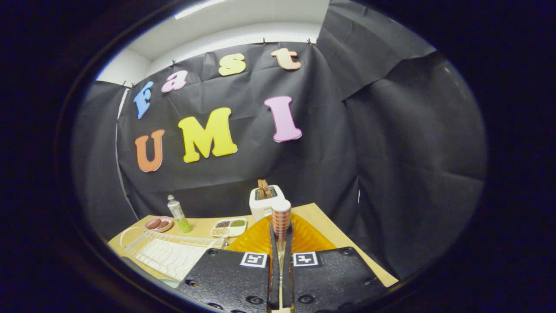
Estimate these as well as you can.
How far does the surface at column 308, row 156 lie from the point of view of this shot in cm? Answer: About 81.5 centimetres
how far the checkered cup at column 280, row 217 from the surface at column 360, row 158
[cm] Answer: About 86.1 centimetres
Find the distance between the surface at column 261, row 214 and the surface at column 308, row 156. [cm] Answer: About 50.3 centimetres
